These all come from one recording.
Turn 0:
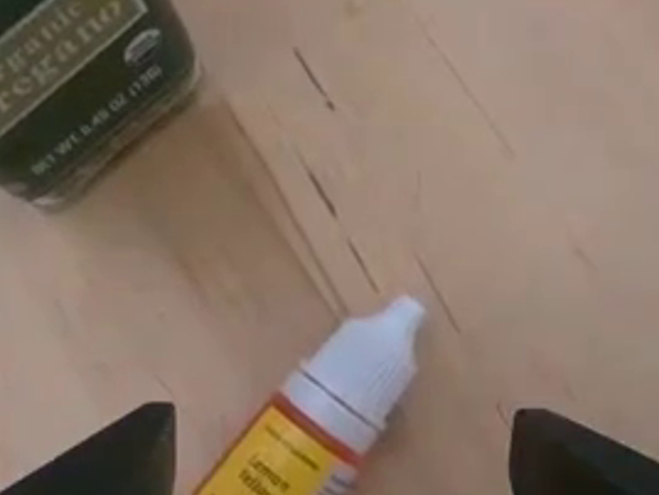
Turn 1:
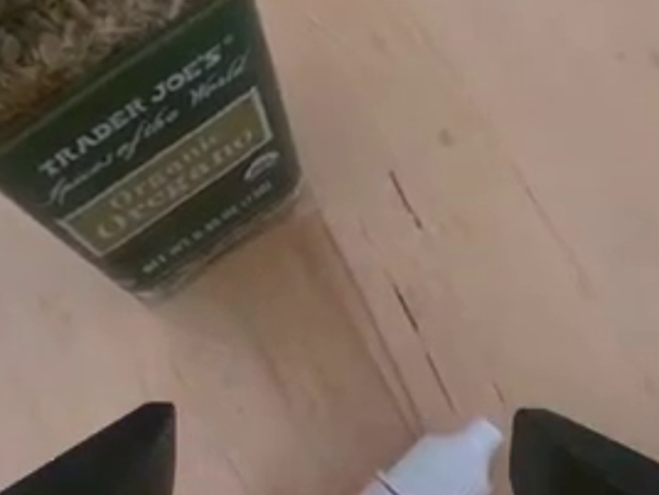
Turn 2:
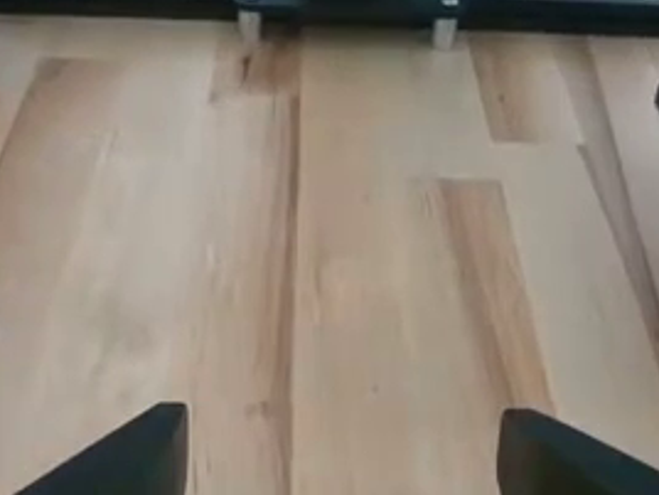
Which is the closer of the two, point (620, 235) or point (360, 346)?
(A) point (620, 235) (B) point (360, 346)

B

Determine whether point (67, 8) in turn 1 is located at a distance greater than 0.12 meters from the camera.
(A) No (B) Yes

A

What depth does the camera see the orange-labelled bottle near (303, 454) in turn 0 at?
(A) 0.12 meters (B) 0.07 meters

A

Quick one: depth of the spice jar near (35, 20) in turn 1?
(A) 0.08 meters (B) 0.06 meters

A

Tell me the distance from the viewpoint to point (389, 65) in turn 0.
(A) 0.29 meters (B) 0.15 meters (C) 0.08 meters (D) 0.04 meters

B

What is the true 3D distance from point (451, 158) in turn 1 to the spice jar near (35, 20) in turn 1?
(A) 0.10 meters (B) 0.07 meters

A

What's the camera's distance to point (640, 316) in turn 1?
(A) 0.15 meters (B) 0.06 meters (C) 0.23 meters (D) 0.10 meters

A

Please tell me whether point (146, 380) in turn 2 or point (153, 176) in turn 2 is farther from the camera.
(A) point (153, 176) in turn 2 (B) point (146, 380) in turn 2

A

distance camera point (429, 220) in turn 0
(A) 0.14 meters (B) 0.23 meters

A

